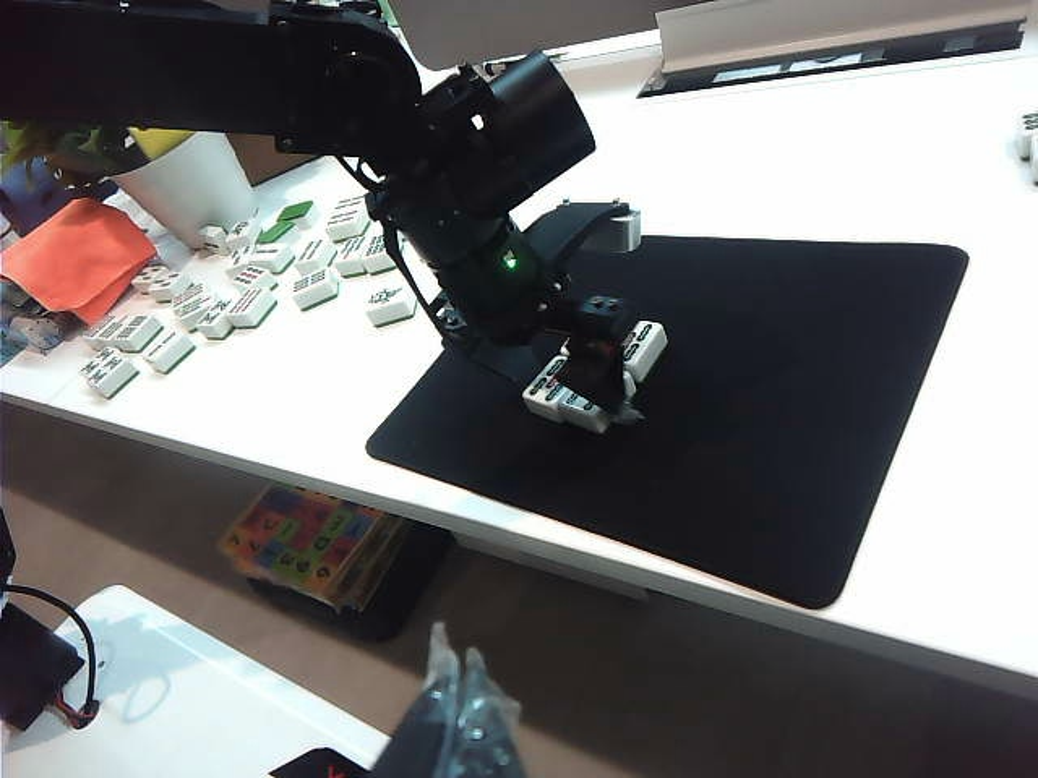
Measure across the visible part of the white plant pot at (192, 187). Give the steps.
True size ≈ 12.8 cm
Edges: (152, 213), (240, 168)
Size in pixels = √((240 - 152)² + (213 - 168)²) = 99 px
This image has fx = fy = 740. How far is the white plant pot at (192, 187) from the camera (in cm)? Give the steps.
Depth = focal length · true size / size in pixels = 740 · 12.8 / 99 = 95.7 cm
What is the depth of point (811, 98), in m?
0.711
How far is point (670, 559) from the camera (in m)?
0.415
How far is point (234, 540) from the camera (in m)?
1.471
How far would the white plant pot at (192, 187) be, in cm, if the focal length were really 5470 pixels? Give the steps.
Depth = focal length · true size / size in pixels = 5470 · 12.8 / 99 = 707.2 cm
